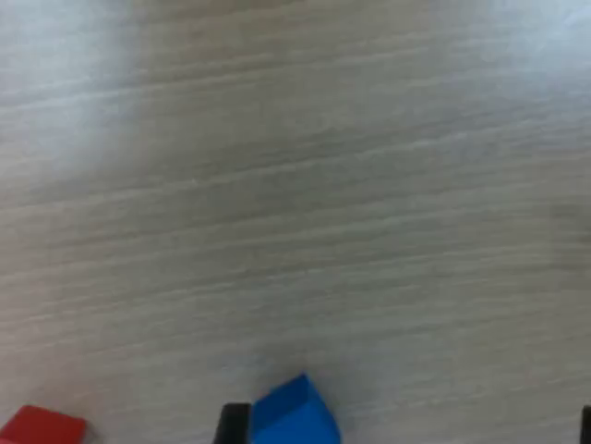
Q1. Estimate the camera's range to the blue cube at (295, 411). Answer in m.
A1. 0.202 metres

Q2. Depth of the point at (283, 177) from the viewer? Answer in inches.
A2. 8.4 inches

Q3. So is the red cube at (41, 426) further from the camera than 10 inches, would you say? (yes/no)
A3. no

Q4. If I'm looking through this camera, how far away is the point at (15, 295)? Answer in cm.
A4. 21.7 centimetres

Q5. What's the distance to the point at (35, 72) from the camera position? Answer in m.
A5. 0.205 metres

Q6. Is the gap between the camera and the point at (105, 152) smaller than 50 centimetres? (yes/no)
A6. yes

